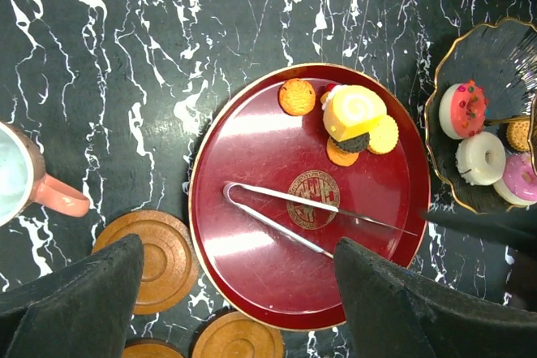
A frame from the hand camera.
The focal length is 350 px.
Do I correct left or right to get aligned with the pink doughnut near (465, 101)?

right

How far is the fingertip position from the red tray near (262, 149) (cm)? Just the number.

25.1

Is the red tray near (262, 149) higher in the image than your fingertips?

yes

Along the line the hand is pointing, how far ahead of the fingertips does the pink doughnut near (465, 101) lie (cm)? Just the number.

27.2

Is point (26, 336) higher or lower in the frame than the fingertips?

lower

